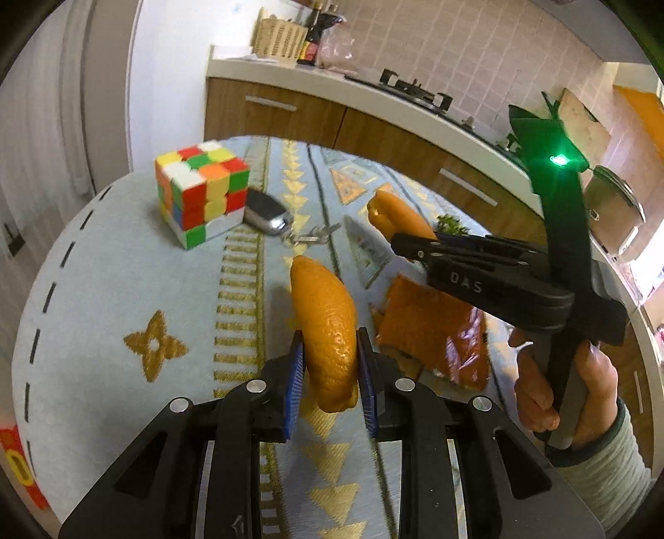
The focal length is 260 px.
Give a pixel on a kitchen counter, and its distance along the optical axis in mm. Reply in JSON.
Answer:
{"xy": [374, 100], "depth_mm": 396}

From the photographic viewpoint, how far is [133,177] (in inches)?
7.47

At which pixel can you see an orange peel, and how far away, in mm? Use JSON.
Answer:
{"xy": [326, 328], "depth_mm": 101}

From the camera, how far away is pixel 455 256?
13.3 cm

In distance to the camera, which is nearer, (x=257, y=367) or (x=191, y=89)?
(x=257, y=367)

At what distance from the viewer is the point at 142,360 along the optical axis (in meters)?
0.108

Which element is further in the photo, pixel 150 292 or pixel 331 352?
pixel 150 292

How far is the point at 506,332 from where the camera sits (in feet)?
0.715

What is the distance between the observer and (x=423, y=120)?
0.388 meters

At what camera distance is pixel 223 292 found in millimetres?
154

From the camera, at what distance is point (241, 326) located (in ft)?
0.474

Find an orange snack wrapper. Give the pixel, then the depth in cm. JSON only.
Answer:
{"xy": [428, 328], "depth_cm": 16.9}

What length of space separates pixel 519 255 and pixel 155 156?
69.1cm

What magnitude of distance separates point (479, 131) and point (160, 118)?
1053 millimetres

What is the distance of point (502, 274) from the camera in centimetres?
9.8

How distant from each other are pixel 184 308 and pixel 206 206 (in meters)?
0.068

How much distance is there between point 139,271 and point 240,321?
0.083 metres

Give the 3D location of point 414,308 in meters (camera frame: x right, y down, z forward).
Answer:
(0.062, 0.025, 0.183)

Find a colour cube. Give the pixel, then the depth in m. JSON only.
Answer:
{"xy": [201, 190], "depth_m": 0.138}

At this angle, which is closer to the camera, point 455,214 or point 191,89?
point 455,214

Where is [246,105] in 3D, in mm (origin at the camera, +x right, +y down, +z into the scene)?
(-205, -409, 488)
